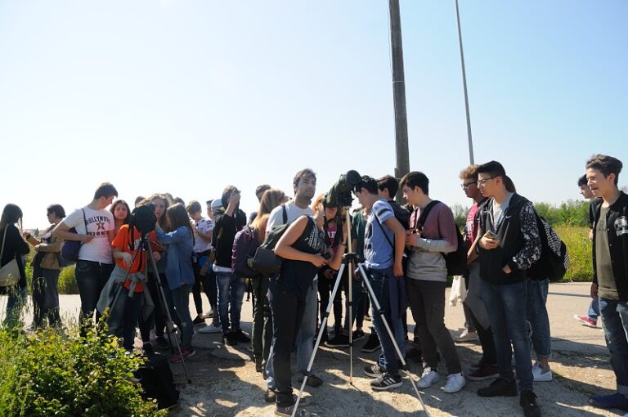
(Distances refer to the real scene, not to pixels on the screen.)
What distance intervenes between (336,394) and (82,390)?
88.5 inches

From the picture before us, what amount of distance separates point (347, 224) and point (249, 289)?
228 cm

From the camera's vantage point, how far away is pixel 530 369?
144 inches

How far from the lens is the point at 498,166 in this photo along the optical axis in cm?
374

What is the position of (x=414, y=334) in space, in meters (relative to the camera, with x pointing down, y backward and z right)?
(1.64, -5.57, 1.31)

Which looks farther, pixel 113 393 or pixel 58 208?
pixel 58 208

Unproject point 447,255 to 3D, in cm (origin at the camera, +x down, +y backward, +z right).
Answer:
(47, -425, 133)

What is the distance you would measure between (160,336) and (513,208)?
15.5 feet

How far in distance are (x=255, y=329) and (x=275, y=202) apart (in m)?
1.44

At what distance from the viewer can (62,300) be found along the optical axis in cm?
945

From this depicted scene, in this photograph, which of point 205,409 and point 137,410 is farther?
point 205,409

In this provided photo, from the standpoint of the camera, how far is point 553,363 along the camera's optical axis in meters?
4.71

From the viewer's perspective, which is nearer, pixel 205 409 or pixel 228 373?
pixel 205 409

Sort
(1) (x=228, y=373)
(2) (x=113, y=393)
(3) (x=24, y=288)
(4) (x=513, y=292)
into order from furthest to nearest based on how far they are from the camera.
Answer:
(3) (x=24, y=288)
(1) (x=228, y=373)
(4) (x=513, y=292)
(2) (x=113, y=393)

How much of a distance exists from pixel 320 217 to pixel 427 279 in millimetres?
1292

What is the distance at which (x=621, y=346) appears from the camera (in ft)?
11.9

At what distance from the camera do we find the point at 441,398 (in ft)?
12.8

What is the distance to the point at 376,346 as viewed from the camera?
536 cm

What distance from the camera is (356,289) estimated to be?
568 centimetres

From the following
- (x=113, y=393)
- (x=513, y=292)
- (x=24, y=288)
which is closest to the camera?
(x=113, y=393)

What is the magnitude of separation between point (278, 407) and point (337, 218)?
1693 millimetres

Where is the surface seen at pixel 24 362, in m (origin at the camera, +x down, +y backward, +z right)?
(1.01, -2.78, -1.89)

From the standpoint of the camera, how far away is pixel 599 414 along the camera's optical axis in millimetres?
3502
